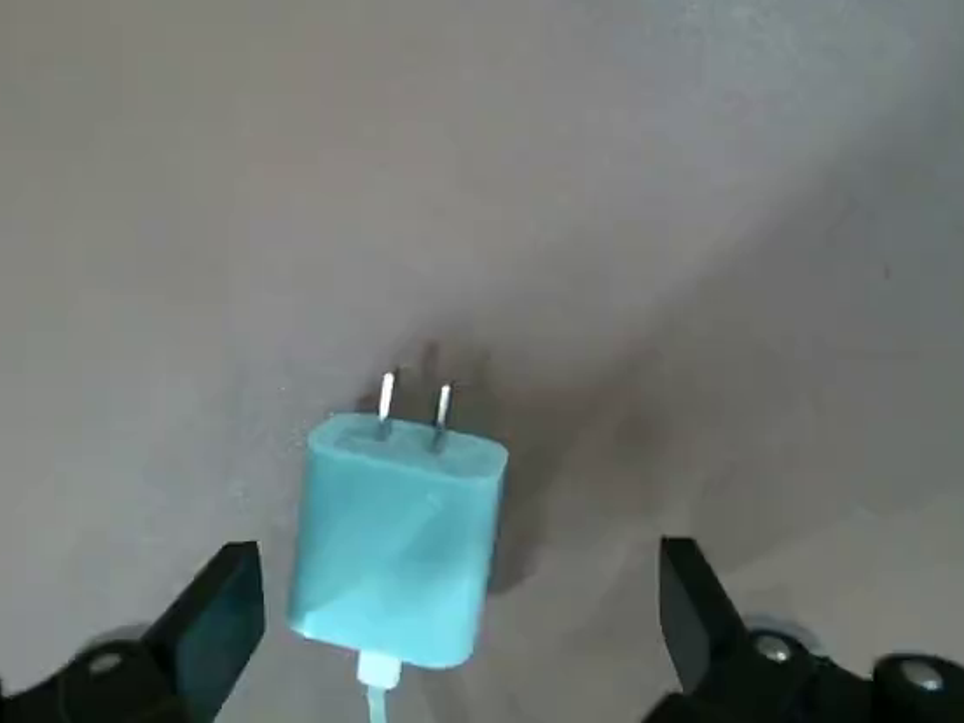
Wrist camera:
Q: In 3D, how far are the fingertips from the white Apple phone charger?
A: 2.3 cm
